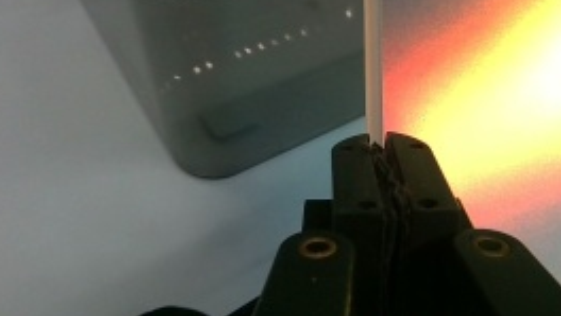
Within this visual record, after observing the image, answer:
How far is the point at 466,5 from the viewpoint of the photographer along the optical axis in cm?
9.6

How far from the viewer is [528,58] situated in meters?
0.095

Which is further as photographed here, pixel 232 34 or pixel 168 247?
pixel 168 247

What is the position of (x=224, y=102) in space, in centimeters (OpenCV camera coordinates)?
(-1.9, -2.0, 16.8)

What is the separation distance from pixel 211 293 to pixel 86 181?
7.3cm

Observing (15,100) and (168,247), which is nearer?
(168,247)

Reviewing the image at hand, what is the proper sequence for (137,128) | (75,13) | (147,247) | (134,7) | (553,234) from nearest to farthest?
(553,234) → (134,7) → (147,247) → (137,128) → (75,13)

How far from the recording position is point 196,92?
0.160m

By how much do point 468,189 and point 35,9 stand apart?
0.816ft

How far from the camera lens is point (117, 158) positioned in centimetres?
21.2

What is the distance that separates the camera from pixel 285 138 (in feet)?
0.682

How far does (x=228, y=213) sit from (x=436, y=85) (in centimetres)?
12.3

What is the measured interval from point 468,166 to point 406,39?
0.100 feet

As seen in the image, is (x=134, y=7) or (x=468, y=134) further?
(x=134, y=7)

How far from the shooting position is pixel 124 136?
218 millimetres

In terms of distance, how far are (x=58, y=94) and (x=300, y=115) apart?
0.116m

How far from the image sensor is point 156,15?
5.22 inches

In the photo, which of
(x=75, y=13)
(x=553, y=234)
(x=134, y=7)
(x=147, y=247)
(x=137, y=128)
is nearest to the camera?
(x=553, y=234)

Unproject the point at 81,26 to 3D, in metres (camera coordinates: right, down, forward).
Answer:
(-0.103, -0.069, 0.255)

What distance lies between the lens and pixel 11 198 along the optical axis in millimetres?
198

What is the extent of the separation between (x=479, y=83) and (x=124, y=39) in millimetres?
133

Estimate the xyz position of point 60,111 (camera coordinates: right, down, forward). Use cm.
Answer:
(-10.0, -2.1, 22.3)

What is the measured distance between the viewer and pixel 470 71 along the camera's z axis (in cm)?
9.5
